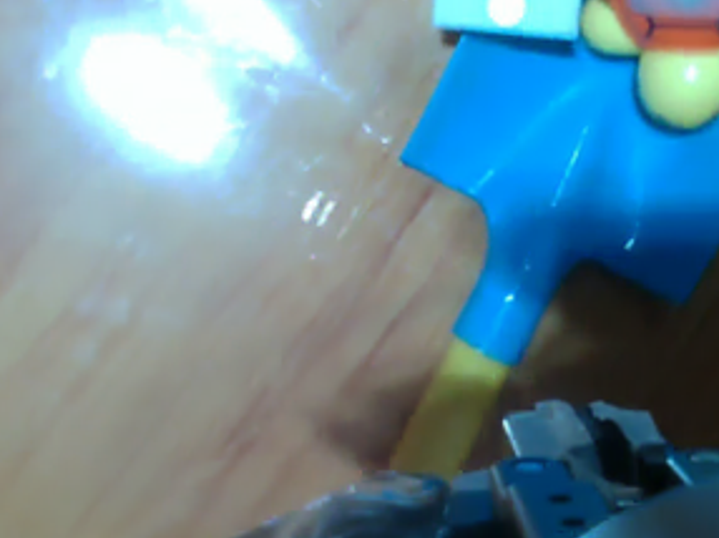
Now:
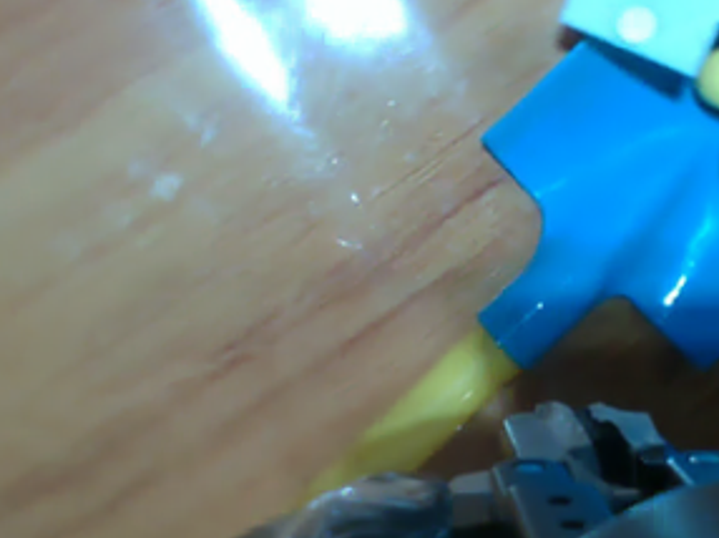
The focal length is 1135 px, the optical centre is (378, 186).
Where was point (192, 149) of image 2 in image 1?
[131, 261]
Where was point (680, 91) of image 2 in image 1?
[571, 48]
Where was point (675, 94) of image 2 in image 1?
[567, 52]
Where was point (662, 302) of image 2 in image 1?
[624, 251]
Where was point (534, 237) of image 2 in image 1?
[482, 233]
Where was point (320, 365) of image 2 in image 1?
[326, 421]
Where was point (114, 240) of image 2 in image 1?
[88, 372]
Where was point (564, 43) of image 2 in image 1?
[447, 41]
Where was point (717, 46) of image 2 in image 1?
out of view
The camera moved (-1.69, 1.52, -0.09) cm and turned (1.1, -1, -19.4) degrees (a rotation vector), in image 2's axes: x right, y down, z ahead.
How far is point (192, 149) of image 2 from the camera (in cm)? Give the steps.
Same point in image 1: (131, 261)
Lens distortion: small
Without the rotation = (131, 261) rotated by (-1.1, 1, 19.4) degrees = (137, 199)
Disparity in x = 137 - 192 = -55 px
Pixels from centre = 137 - 378 = -241 px
Depth = (focal length * move right - pixels from centre * move ahead) / disparity = (1135 * (-1.69) - (-241) * (-0.09)) / (-55) = (-1918.15 - 21.69) / (-55) = -1939.84 / (-55) = 35.3 cm
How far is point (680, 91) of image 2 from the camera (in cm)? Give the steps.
Same point in image 1: (571, 48)
Lens distortion: small
Without the rotation = (571, 48) rotated by (-1.1, 1, 19.4) degrees = (622, 145)
Disparity in x = 622 - 680 = -58 px
Pixels from centre = 622 - 378 = 244 px
Depth = (focal length * move right - pixels from centre * move ahead) / disparity = (1135 * (-1.69) - 244 * (-0.09)) / (-58) = (-1918.15 - (-21.96)) / (-58) = -1896.19 / (-58) = 32.7 cm
